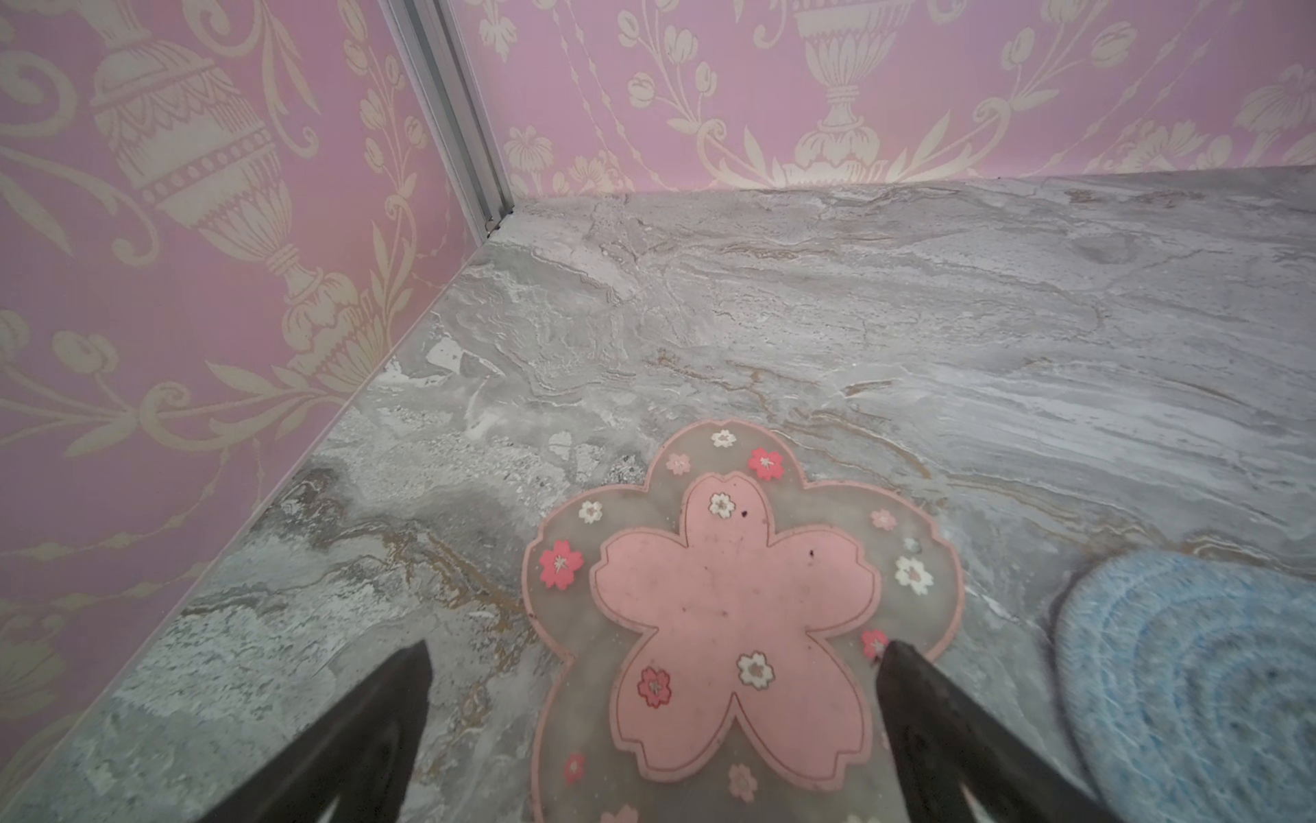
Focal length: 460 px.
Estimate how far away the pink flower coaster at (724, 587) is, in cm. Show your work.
True size ≈ 14.2 cm
Edges: (533, 621), (958, 621)
Apparent size = 958 - 533 = 425 px
Distance = focal length × true size / apparent size = 460 × 14.2 / 425 = 15.4 cm
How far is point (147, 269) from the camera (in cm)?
22.6
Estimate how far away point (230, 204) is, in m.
0.26
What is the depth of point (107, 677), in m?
0.22
